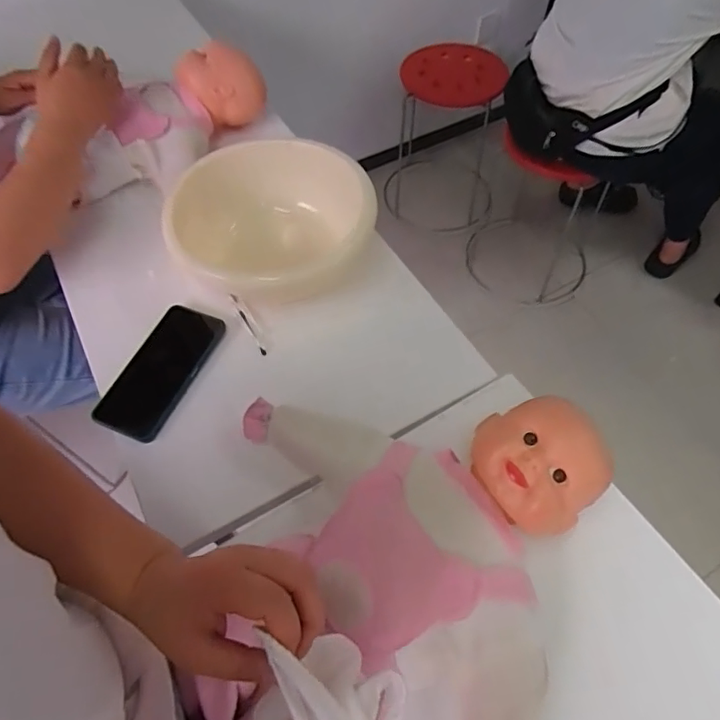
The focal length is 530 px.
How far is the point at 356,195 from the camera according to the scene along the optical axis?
2.322ft

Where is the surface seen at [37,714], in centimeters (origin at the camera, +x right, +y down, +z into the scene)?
(-13.9, 15.3, 23.0)

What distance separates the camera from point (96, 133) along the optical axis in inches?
28.04

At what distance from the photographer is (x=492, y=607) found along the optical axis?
418 mm

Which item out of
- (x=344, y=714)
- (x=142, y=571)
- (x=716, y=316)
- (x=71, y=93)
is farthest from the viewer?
(x=716, y=316)

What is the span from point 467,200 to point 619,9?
766 mm

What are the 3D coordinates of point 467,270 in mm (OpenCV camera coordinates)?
(341, -283, 1690)

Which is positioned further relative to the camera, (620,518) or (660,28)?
(660,28)

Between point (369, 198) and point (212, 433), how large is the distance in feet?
1.202

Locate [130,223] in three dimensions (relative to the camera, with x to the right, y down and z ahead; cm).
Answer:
(-33.9, -20.1, 78.7)

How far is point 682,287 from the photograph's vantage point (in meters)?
1.649

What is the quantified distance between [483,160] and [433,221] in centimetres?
26.1

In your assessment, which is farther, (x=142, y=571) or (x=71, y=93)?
(x=71, y=93)

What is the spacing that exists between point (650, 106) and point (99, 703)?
1312 mm

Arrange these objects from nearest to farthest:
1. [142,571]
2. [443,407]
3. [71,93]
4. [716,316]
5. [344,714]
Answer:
[344,714] < [142,571] < [443,407] < [71,93] < [716,316]

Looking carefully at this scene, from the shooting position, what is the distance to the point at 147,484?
1.801 ft

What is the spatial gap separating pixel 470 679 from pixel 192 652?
0.753 ft

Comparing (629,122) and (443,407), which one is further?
(629,122)

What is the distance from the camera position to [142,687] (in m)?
0.348

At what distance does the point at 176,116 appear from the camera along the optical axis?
30.15 inches

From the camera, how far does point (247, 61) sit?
78.8 centimetres

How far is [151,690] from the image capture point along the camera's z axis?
353 mm

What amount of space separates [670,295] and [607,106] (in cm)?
78.5
